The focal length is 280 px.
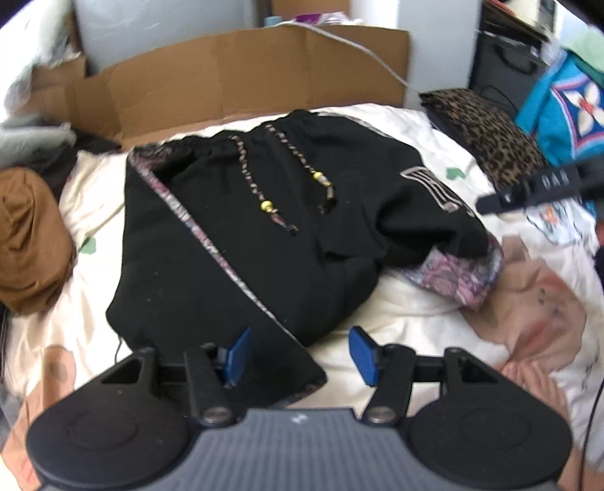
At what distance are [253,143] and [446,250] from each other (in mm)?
325

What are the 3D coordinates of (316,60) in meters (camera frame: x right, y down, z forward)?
(0.039, -0.447, 0.486)

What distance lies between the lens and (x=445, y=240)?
0.23m

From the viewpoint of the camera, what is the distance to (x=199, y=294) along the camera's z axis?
0.24 meters

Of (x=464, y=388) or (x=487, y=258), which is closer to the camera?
(x=464, y=388)

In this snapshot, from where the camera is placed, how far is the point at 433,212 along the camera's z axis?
24.5 cm

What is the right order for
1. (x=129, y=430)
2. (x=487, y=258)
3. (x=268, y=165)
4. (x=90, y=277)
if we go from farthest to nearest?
(x=268, y=165)
(x=90, y=277)
(x=487, y=258)
(x=129, y=430)

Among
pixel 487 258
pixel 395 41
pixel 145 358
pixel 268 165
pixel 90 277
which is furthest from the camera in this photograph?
pixel 395 41

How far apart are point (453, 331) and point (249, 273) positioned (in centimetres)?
20.1

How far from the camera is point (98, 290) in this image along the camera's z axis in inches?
10.53

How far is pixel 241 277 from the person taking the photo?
257mm

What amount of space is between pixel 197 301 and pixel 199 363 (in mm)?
158

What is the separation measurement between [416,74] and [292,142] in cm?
40.0

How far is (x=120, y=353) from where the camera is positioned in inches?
8.82

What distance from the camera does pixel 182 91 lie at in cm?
52.6

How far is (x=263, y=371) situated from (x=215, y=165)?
11.98 inches

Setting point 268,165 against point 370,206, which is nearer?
point 370,206

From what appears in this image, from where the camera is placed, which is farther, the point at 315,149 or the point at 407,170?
the point at 315,149

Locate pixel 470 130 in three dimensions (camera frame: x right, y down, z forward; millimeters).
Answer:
(308, -241, 387)

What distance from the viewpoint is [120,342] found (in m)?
0.23

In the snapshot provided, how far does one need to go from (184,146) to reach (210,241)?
22.7cm

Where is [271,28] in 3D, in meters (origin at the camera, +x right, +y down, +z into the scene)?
(-0.058, -0.499, 0.428)

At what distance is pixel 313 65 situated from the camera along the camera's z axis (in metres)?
0.50
